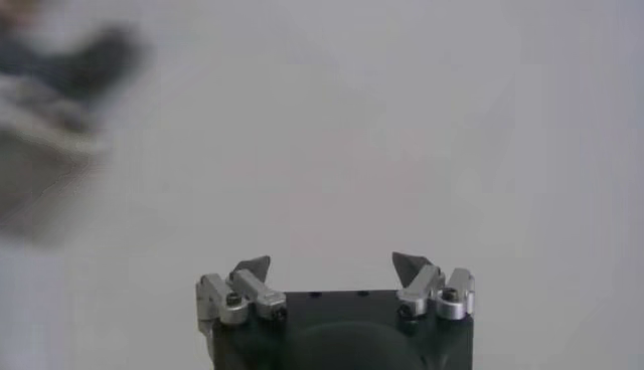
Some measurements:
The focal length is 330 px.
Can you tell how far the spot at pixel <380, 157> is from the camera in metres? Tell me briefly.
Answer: Approximately 0.402m.
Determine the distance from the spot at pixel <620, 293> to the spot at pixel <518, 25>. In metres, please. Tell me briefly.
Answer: It's about 0.310m.
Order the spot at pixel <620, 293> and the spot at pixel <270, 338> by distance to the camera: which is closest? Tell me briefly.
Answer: It's the spot at pixel <270, 338>.
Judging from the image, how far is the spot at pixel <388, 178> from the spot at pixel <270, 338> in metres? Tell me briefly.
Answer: 0.283m
